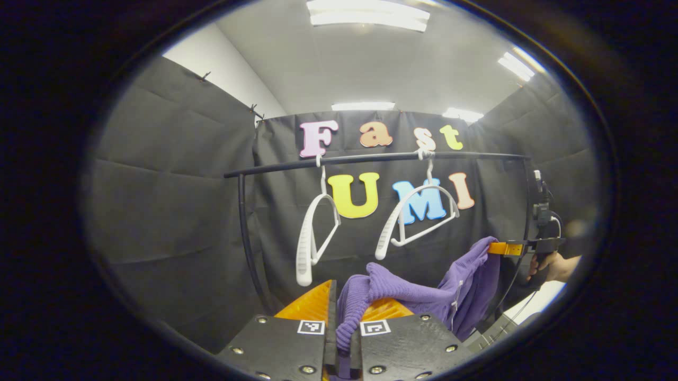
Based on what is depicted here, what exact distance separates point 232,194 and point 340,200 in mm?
648

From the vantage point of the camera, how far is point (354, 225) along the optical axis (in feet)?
3.04

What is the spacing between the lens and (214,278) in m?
0.57

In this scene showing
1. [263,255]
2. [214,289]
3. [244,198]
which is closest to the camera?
[244,198]

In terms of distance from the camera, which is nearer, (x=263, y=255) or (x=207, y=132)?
(x=207, y=132)

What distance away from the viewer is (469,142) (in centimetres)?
99.8

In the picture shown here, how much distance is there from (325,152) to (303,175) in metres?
0.26

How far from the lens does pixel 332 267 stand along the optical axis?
0.87 metres

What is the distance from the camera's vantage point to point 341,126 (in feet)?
3.73

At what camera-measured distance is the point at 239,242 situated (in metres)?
0.82

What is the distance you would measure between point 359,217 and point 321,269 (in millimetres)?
412

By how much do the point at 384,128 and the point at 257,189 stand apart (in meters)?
1.01

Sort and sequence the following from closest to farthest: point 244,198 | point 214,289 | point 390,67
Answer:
point 244,198
point 214,289
point 390,67

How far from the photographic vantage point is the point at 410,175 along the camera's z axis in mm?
953

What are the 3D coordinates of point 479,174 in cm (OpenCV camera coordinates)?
(96.3, -14.0, 86.2)

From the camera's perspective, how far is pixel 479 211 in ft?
2.64

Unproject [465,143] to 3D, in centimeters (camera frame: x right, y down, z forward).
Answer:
(99.6, -43.9, 99.9)

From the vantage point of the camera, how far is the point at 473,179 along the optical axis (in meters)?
0.88

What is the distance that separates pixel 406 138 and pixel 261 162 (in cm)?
105.4

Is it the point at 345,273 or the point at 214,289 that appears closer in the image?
the point at 214,289

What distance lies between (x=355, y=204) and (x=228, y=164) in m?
0.83

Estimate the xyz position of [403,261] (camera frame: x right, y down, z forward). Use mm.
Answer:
(342, 416, 786)

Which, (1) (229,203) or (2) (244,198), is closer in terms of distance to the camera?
(2) (244,198)
